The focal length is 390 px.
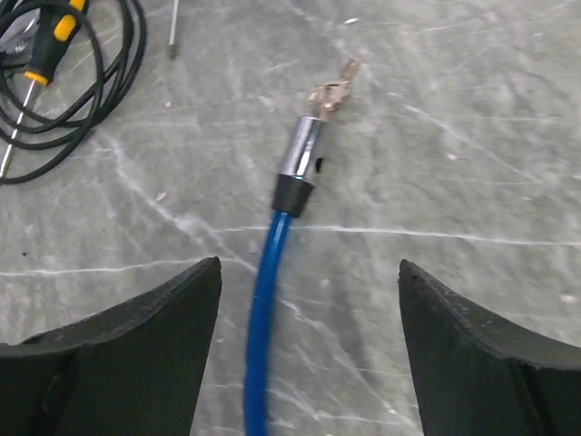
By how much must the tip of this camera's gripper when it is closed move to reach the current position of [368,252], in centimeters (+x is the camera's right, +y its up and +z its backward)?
(3.9, -0.3, -8.3)

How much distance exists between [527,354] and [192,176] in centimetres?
26.1

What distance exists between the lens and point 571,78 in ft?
0.71

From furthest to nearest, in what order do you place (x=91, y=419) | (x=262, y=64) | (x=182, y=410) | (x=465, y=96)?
(x=262, y=64), (x=465, y=96), (x=182, y=410), (x=91, y=419)

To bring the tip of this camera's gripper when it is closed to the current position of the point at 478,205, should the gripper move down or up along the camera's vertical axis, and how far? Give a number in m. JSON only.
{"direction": "up", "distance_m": 0.025}

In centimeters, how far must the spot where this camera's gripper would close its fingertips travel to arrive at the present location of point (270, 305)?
10.1

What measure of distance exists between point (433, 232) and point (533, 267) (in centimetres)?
5.6

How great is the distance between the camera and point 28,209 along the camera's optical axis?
13.35 inches

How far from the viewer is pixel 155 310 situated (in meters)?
0.10

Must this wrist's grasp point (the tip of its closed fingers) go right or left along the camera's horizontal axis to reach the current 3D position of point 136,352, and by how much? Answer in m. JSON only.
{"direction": "left", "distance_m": 0.040}

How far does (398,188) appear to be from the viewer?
0.24 metres

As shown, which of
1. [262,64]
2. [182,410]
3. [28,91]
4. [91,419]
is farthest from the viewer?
[28,91]

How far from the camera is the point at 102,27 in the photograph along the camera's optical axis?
0.37 m

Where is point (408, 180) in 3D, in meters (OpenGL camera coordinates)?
(0.073, 0.023, -0.235)

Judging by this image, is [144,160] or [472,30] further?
[144,160]

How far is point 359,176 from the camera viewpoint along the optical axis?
247 mm

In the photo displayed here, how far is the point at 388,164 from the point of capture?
0.24 meters

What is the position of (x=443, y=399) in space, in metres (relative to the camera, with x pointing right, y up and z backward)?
(0.036, -0.043, -0.089)

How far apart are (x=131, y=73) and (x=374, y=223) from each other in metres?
0.24

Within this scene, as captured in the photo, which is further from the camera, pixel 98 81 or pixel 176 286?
pixel 98 81

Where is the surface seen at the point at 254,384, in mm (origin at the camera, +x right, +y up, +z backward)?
(-20, -96, -228)

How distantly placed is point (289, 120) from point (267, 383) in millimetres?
172

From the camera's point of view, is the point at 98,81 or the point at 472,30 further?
the point at 98,81

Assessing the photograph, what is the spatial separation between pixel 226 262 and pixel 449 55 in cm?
20.0

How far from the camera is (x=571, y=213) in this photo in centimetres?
19.9

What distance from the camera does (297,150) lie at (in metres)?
0.24

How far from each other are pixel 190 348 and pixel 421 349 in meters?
0.07
